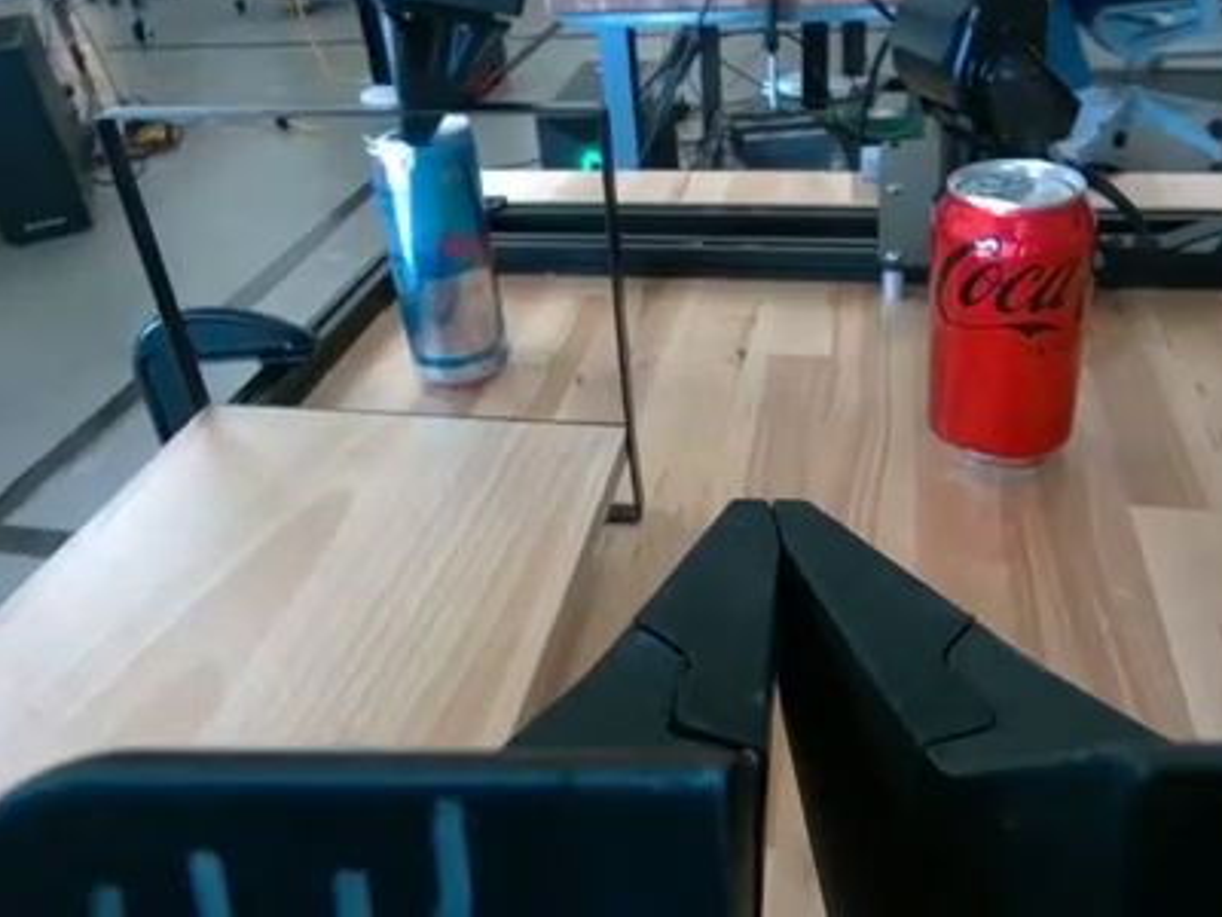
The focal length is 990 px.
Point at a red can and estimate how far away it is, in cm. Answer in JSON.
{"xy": [1015, 233], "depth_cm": 38.4}
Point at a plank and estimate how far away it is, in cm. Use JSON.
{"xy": [300, 597], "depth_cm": 33.5}
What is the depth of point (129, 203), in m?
0.403
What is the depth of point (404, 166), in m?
0.467
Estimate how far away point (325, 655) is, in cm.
31.3
